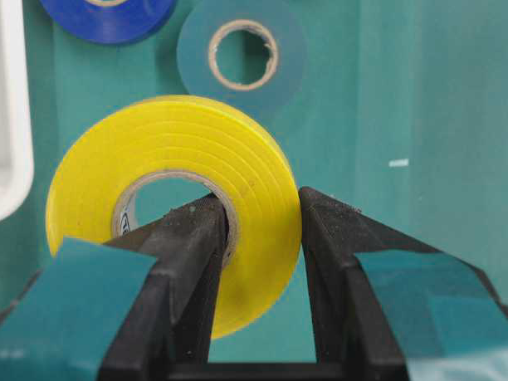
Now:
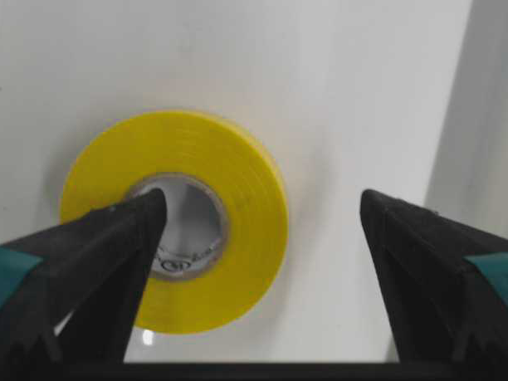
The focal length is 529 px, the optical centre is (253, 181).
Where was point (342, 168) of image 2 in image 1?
out of view
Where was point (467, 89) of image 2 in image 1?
out of view
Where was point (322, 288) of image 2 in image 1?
out of view
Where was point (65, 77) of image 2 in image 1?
out of view
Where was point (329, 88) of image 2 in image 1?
out of view
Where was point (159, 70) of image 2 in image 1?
out of view
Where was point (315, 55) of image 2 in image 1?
out of view
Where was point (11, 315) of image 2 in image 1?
on the gripper
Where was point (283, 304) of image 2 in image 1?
out of view
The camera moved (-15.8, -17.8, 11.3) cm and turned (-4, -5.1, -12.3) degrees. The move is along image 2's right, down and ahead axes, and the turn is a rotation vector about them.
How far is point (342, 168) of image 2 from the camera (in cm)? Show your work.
Match in image 1: out of view, so can't triangulate
Depth by eye ≈ 17.6 cm
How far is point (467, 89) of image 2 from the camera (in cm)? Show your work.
Match in image 1: out of view, so can't triangulate
Depth by eye ≈ 16.8 cm
